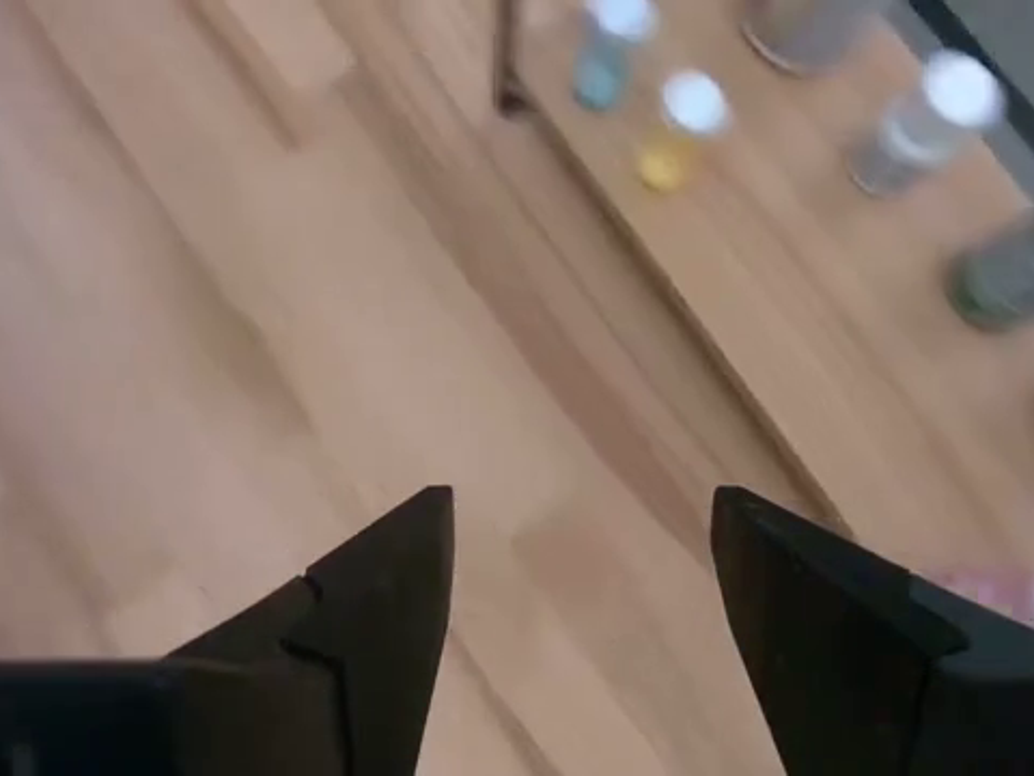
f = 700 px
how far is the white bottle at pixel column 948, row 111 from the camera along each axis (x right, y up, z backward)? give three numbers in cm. (18.7, 12.4, -30.2)
